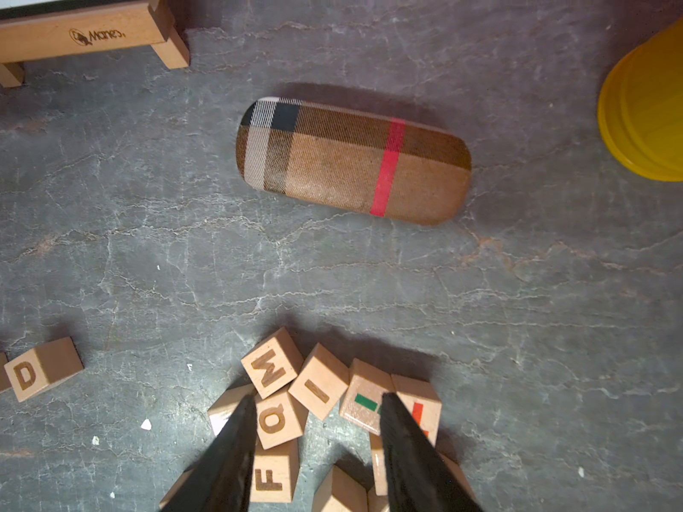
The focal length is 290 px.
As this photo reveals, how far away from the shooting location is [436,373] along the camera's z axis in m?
0.223

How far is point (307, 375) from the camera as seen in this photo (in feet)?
0.641

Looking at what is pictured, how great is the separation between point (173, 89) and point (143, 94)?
2.7 cm

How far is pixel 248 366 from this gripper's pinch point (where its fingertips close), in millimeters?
118

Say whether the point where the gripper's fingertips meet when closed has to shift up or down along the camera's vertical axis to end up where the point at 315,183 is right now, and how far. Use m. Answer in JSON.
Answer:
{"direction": "up", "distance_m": 0.095}

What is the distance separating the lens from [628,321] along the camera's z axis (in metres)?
0.219

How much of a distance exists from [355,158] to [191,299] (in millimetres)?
167

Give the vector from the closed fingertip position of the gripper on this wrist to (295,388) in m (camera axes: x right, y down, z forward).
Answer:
(-0.024, 0.035, 0.100)

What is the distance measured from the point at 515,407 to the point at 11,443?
42.1 cm

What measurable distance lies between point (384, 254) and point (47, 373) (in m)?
0.273

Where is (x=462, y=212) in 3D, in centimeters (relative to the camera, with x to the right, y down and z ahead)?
(8.8, -3.0, 22.2)

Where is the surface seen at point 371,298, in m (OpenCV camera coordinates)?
(0.022, 0.030, 0.224)

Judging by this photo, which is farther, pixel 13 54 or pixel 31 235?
pixel 31 235

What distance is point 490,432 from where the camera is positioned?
22.2 centimetres

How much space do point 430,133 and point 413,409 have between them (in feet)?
0.545

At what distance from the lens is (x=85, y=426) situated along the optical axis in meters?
0.230

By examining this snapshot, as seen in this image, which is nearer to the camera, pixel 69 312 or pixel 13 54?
pixel 13 54

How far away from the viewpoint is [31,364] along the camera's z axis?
0.200 metres

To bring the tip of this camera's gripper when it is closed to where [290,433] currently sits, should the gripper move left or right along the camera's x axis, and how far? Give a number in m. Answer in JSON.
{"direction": "left", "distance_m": 0.027}

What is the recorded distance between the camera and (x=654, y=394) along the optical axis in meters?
0.219

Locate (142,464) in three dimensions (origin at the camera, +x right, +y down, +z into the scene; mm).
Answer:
(-167, 163, 229)

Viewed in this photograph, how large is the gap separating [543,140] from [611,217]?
0.068 metres

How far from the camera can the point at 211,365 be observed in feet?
0.746

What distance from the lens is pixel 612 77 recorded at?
212 mm
